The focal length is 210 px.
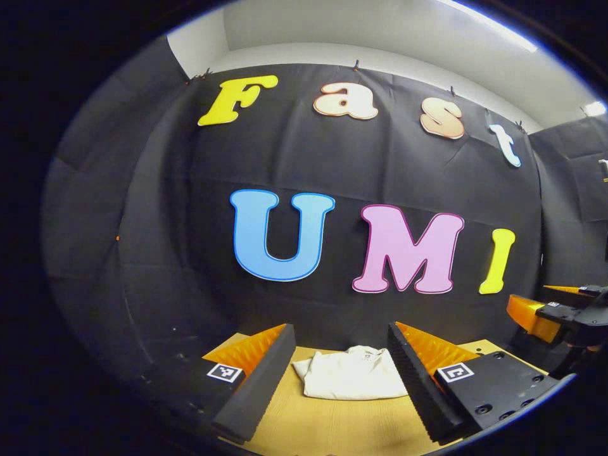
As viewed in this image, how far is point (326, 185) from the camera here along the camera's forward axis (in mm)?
638

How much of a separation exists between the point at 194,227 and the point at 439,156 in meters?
0.96

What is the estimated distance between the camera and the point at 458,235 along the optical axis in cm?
53.5

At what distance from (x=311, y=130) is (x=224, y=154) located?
35.0 cm

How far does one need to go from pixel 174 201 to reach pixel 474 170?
1.19m

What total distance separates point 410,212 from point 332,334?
546 millimetres

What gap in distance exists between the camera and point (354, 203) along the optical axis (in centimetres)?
61.6

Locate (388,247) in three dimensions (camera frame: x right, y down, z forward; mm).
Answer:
(259, 68, 582)

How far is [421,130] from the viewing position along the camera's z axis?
58.0 centimetres

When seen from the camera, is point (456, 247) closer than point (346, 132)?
Yes

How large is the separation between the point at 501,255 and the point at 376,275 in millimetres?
530

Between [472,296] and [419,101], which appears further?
[419,101]

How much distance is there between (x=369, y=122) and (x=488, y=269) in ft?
2.54

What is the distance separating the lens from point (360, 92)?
2.084 feet

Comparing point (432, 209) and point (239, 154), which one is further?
point (239, 154)

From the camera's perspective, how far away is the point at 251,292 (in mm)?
676

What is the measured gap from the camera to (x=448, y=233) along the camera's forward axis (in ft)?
1.76

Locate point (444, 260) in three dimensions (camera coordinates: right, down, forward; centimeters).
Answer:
(45.5, 12.2, 53.6)

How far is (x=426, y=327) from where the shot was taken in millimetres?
538

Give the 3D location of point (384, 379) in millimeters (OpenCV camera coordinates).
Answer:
(208, 511, 402)

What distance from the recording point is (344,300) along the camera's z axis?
0.61 m
